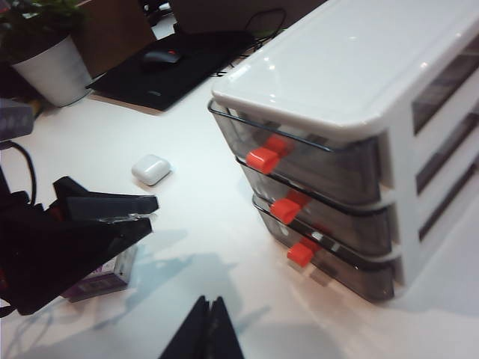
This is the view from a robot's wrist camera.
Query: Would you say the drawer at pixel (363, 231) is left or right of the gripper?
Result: Hmm, right.
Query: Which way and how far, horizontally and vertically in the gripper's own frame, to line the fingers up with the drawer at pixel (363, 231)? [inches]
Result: The gripper should go 3.1 in right and 2.1 in down.
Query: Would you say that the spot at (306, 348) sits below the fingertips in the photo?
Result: Yes.
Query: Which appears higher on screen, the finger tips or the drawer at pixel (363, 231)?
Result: In the photo, the drawer at pixel (363, 231) appears higher than the finger tips.
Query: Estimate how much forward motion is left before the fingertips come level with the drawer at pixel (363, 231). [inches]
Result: The drawer at pixel (363, 231) is 3.9 in ahead.
